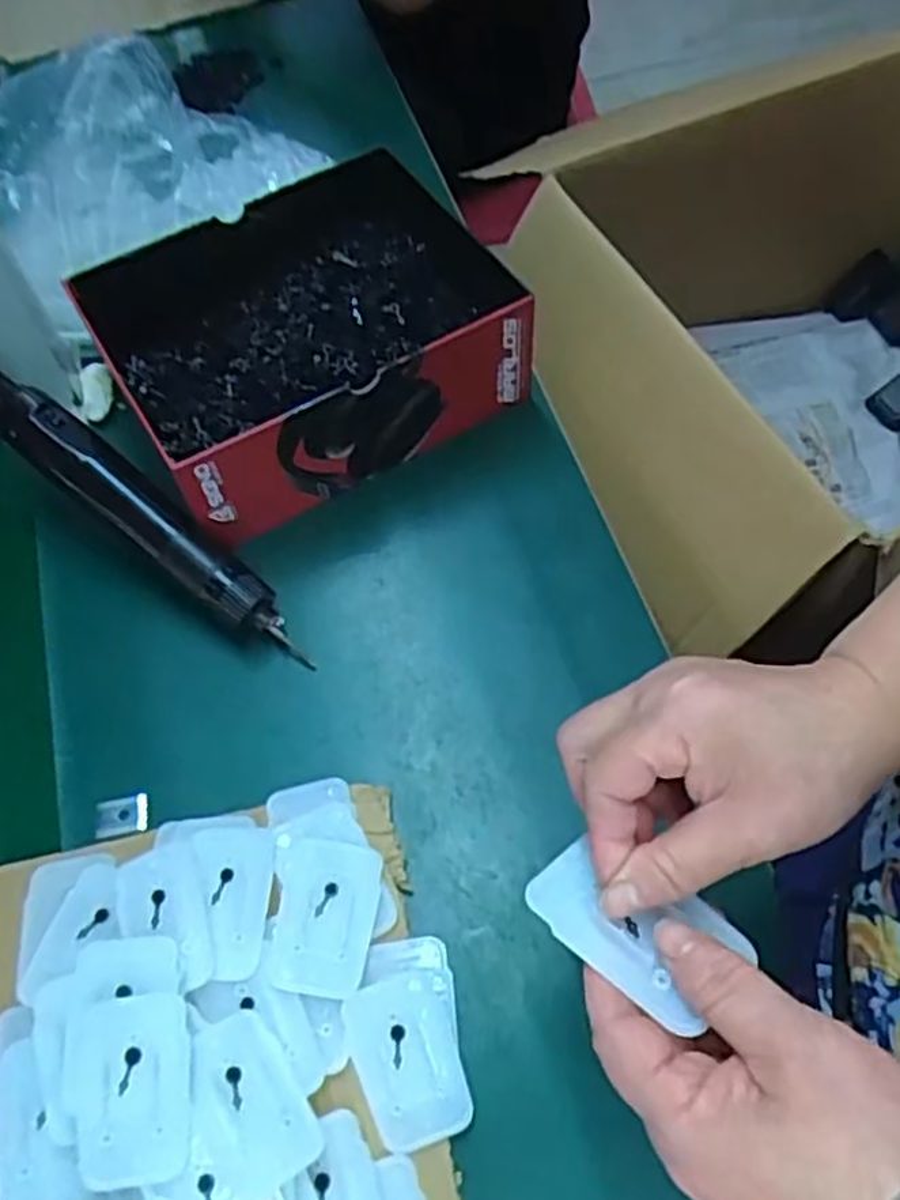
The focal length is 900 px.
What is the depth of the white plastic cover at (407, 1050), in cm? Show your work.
Edge pixels: (391, 974), (419, 1149)
Physical span ≈ 8.0 cm
Apparent span = √((419 - 391)² + (1149 - 974)²) = 177 px
Depth = focal length × physical span / apparent span = 900 × 8.0 / 177 = 40.7 cm
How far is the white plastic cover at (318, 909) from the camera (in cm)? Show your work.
Edge pixels: (324, 839), (324, 998)
Physical span ≈ 7.6 cm
Apparent span = 998 - 839 = 159 px
Depth = focal length × physical span / apparent span = 900 × 7.6 / 159 = 43.0 cm
